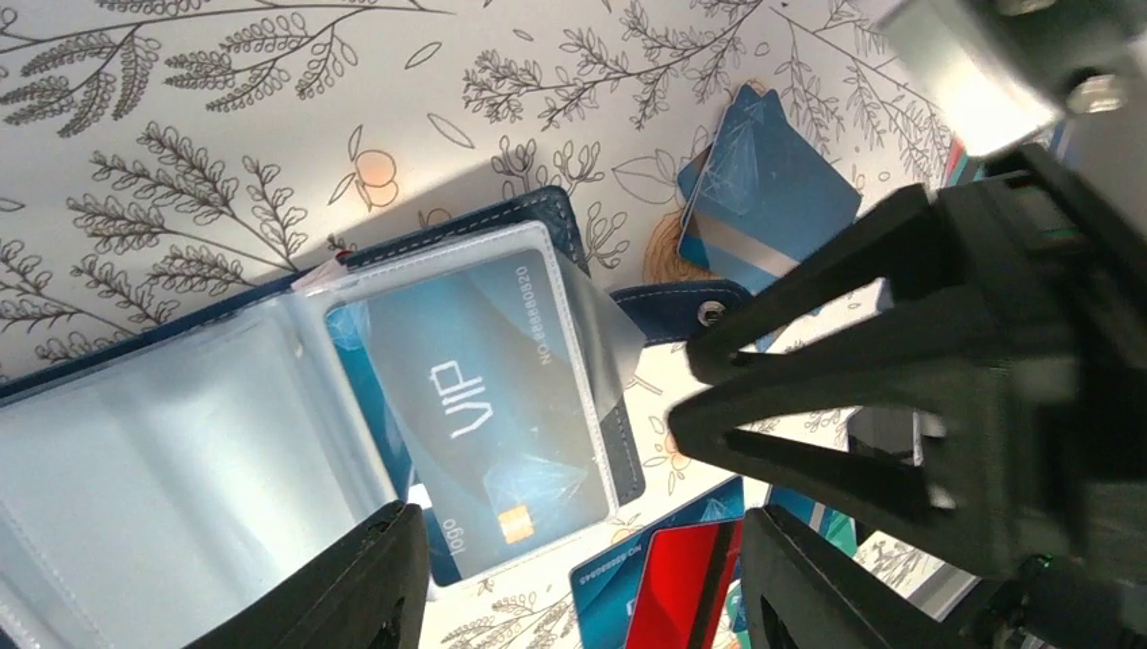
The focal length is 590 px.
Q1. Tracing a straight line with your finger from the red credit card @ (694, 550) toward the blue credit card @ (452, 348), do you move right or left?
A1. left

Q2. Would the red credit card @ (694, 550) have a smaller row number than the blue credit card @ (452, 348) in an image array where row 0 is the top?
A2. no

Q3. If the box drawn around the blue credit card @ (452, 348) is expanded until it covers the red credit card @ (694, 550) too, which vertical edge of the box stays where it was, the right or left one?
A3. left

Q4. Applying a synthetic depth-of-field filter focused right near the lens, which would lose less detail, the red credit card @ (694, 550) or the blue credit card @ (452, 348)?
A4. the blue credit card

